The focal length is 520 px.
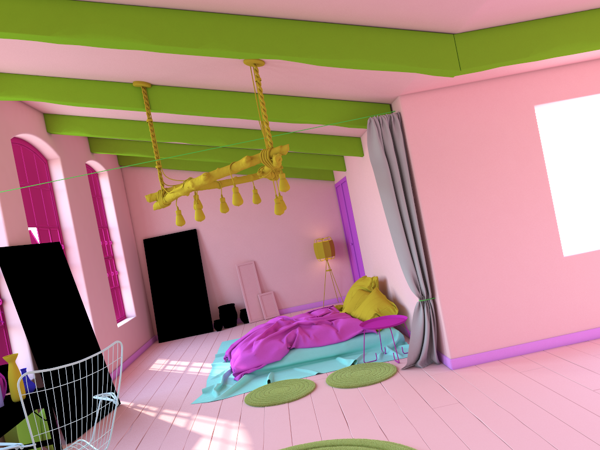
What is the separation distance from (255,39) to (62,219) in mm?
5433

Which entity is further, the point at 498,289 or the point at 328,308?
the point at 328,308

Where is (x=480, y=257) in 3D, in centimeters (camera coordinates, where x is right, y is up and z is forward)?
(191, -28, 549)

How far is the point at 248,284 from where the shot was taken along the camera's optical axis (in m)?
11.2

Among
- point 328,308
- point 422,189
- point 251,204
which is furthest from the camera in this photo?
point 251,204

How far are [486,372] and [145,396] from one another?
4292 mm

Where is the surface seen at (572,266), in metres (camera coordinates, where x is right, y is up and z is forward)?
(2.91, -0.38, 5.54)

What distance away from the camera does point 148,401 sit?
259 inches

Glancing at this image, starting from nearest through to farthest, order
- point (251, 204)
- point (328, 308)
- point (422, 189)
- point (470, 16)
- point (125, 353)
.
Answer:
point (470, 16)
point (422, 189)
point (328, 308)
point (125, 353)
point (251, 204)

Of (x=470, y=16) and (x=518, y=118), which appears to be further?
(x=518, y=118)

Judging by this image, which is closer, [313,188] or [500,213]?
[500,213]

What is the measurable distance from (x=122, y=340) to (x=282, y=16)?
7031 millimetres

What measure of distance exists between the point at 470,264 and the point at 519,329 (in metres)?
0.87

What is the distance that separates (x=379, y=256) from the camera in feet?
26.6

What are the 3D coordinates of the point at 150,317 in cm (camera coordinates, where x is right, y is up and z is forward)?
(-323, -186, 1119)

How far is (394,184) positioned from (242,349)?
3.29 meters

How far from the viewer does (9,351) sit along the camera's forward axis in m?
5.78

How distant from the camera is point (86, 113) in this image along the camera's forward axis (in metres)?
7.38

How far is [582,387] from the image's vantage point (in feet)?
14.3

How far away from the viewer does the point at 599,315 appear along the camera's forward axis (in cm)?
555

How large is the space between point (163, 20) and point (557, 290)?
4.66 meters

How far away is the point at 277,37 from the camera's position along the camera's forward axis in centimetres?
369

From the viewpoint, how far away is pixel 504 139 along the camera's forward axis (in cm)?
551
